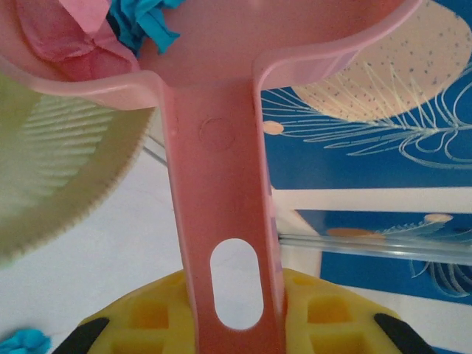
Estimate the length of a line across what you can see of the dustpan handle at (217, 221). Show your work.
Real size ≈ 2.5 cm
Opposite edges: (178, 227), (272, 214)
Size in the image = √((272 − 178)² + (227 − 214)²) = 95 px
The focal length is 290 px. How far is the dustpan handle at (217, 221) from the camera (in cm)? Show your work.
Depth = focal length × real size / size in the image = 290 × 2.5 / 95 = 7.6 cm
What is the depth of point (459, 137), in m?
0.364
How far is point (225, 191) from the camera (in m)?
0.079
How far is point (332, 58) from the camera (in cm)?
7.5
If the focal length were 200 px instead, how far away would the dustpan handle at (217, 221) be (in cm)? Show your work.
Depth = focal length × real size / size in the image = 200 × 2.5 / 95 = 5.3 cm
